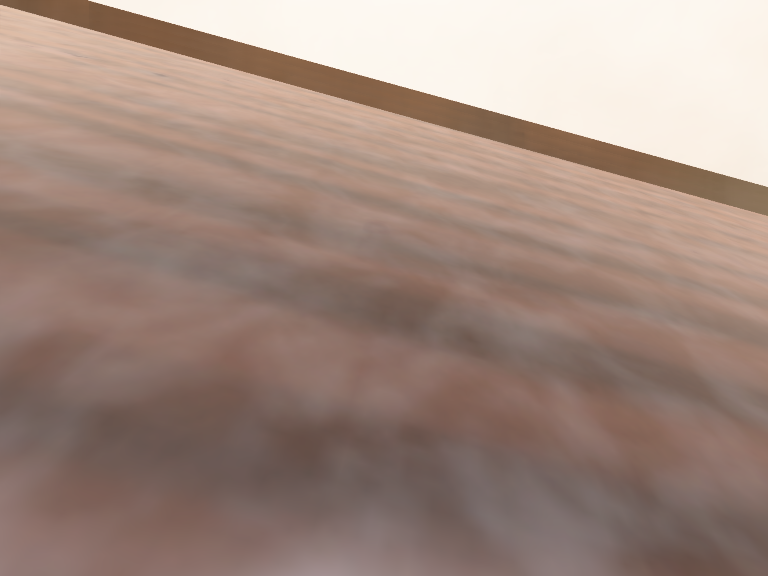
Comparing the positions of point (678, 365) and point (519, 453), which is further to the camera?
point (678, 365)

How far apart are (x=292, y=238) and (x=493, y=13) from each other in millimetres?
672

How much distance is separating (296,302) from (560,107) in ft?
2.413

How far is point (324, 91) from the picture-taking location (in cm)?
116.2

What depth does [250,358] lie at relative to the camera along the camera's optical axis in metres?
0.133

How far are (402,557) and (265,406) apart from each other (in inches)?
1.99

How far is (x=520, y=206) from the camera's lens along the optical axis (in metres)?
0.366

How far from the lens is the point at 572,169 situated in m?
0.607

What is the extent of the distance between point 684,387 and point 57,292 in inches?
9.05

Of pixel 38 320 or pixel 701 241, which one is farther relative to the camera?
pixel 701 241

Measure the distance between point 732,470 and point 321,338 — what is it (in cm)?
13.9

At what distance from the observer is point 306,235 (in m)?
0.218

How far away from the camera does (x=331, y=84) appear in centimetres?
115.1

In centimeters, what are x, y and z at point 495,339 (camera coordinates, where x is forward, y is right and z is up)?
(17.5, 4.4, -2.0)

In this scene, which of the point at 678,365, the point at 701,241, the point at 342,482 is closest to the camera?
the point at 342,482

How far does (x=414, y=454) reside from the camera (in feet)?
0.381

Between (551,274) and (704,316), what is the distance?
9.0 centimetres

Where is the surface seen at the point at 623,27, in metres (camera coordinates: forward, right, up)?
(0.682, 0.370, 0.402)

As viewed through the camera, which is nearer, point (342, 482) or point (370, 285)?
point (342, 482)

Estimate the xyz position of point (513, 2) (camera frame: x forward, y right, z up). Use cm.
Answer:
(68.7, 20.1, 44.4)

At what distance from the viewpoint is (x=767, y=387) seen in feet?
0.638

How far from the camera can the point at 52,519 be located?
0.271ft

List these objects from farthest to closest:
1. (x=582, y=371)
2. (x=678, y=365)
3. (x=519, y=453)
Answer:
(x=678, y=365) → (x=582, y=371) → (x=519, y=453)
